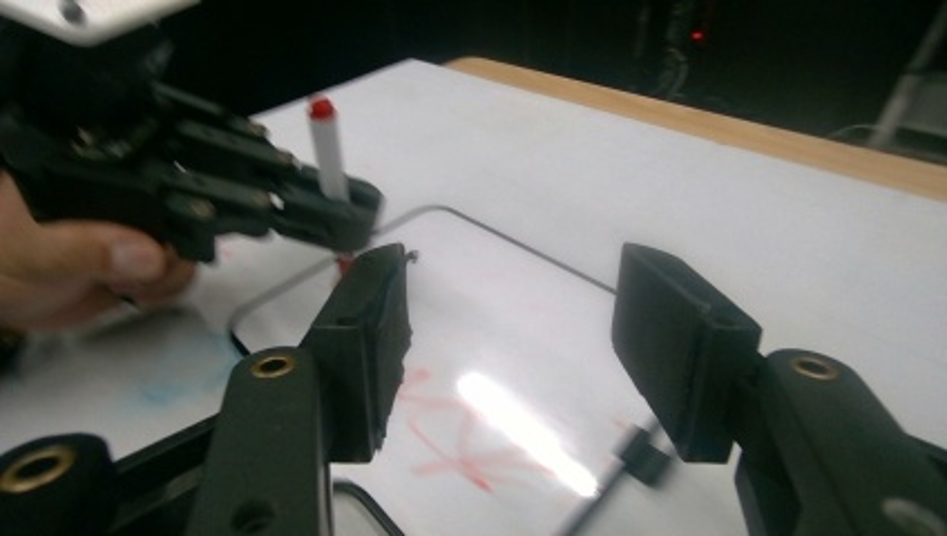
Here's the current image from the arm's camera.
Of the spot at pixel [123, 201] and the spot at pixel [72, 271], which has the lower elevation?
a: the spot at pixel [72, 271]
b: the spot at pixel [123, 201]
a: the spot at pixel [72, 271]
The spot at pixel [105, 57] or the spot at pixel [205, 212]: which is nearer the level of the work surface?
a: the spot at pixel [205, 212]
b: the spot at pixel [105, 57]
a: the spot at pixel [205, 212]
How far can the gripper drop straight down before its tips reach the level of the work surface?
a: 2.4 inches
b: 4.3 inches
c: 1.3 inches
b: 4.3 inches
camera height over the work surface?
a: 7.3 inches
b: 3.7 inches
a: 7.3 inches
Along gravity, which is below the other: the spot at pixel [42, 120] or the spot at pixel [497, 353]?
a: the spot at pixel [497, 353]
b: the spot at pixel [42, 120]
a: the spot at pixel [497, 353]
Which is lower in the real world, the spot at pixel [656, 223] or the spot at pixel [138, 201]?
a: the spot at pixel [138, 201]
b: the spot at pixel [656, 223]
b: the spot at pixel [656, 223]
